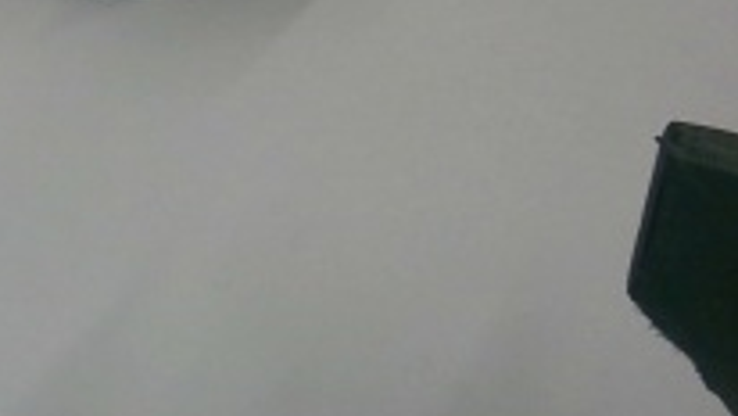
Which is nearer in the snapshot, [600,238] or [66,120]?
[600,238]

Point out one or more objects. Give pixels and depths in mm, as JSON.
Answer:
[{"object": "desk", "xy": [324, 199], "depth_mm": 204}]

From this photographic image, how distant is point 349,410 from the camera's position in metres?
0.16

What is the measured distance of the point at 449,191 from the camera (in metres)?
0.20

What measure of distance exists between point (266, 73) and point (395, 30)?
4.5cm

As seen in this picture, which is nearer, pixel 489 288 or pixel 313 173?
pixel 489 288

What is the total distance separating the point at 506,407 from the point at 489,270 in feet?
0.11

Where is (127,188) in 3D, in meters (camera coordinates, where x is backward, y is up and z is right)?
(-0.212, 0.006, -0.068)

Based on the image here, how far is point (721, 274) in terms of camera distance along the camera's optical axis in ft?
0.28

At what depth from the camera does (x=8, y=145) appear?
23.0 centimetres

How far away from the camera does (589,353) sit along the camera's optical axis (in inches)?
6.61

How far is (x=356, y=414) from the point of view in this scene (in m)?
0.16

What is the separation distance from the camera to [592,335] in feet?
0.56

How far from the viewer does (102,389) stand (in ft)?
0.54

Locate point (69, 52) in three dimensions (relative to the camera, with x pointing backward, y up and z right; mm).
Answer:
(-265, 56, -107)

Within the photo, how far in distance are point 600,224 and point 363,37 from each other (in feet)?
0.33

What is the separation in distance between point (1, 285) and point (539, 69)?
0.530ft

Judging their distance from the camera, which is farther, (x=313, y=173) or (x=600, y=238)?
(x=313, y=173)
